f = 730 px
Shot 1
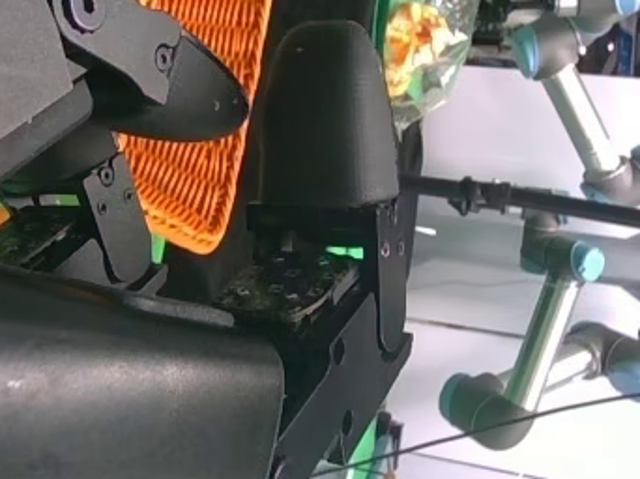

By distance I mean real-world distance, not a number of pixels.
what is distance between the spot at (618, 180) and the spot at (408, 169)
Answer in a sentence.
The segment joining the spot at (618, 180) and the spot at (408, 169) has a length of 0.57 m.
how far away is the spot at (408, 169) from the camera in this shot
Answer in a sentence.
The distance from the camera to the spot at (408, 169) is 1.34 m.
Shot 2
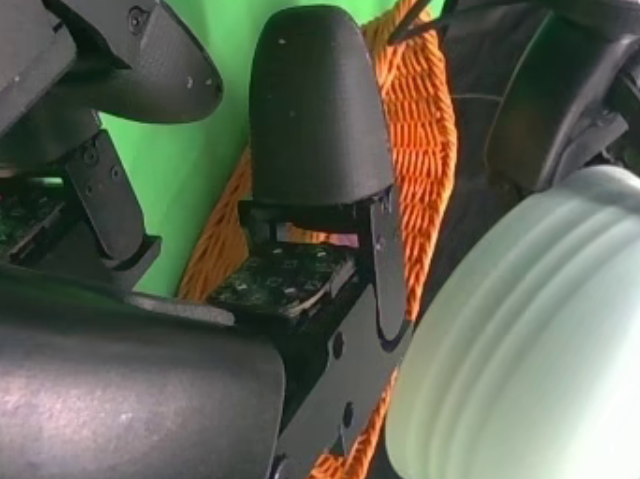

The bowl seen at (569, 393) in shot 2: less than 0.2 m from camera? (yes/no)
No.
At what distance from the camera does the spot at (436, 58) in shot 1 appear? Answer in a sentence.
The distance from the camera to the spot at (436, 58) in shot 1 is 1.08 m.
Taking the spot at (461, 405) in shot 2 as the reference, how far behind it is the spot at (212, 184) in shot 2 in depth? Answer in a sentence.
With the spot at (461, 405) in shot 2 set to zero depth, the spot at (212, 184) in shot 2 sits at 0.09 m.
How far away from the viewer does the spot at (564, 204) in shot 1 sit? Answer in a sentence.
The distance between the camera and the spot at (564, 204) in shot 1 comes out to 0.91 m.
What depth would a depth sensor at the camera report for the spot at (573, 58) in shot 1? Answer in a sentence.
From the look of it, the spot at (573, 58) in shot 1 is 1.55 m from the camera.
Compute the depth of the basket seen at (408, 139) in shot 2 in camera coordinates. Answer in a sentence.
The basket seen at (408, 139) in shot 2 sits 0.55 m from the camera.
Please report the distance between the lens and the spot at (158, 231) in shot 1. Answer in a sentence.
The distance from the camera to the spot at (158, 231) in shot 1 is 0.42 m.
